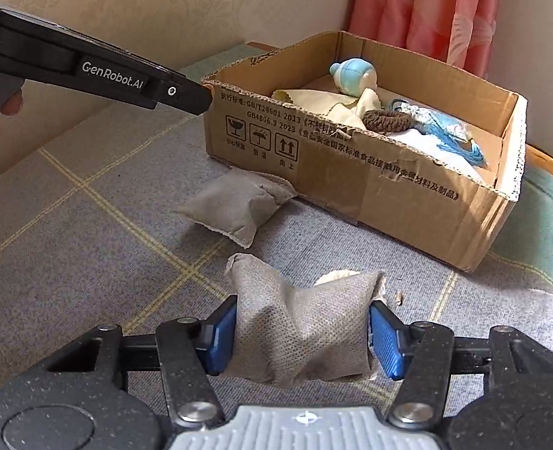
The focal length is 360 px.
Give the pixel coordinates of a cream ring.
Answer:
[336,275]

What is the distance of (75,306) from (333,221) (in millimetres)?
201

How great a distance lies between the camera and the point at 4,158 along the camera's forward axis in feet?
1.06

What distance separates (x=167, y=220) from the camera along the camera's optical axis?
27.7cm

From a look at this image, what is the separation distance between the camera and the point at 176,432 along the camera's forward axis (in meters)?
0.06

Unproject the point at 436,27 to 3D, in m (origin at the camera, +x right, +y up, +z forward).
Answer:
(0.359, 0.455, 0.694)

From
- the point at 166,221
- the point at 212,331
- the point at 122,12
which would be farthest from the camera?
the point at 122,12

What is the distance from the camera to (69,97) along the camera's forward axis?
0.37 metres

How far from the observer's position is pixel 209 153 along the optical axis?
0.33 metres

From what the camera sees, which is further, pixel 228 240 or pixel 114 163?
pixel 114 163

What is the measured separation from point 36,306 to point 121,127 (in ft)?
0.73

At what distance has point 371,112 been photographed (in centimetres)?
33.8

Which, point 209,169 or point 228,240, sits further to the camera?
point 209,169

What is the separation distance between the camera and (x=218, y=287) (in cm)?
23.7

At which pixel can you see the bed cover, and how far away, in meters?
[72, 227], 0.266 meters

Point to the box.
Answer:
[368, 178]

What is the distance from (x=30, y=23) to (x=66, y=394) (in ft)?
0.36

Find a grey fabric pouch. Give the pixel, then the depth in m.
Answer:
(306, 326), 0.129 m

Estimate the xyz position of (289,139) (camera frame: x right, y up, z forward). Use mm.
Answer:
(9, 63, 264)

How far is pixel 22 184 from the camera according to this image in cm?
30.1

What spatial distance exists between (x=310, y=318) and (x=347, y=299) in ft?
0.05
